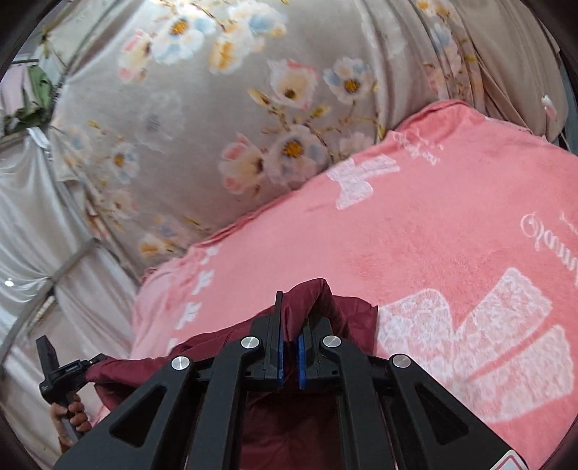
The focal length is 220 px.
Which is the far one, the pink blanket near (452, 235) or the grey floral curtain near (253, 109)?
The grey floral curtain.
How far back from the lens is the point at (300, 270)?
18.0 inches.
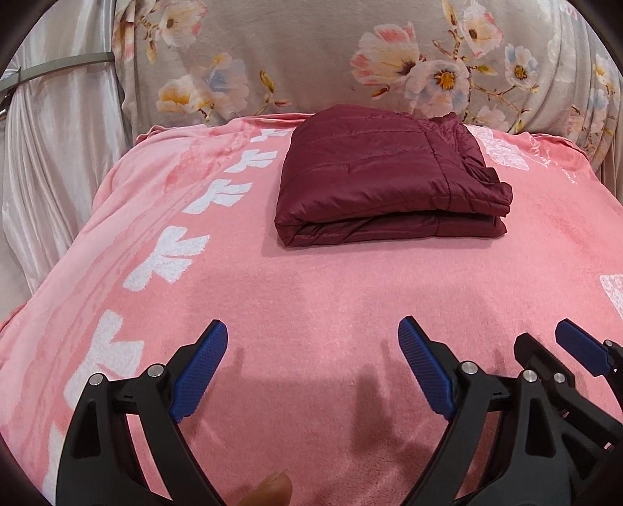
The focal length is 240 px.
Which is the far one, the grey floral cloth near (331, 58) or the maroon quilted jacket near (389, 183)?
The grey floral cloth.
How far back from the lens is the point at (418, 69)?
16.3 inches.
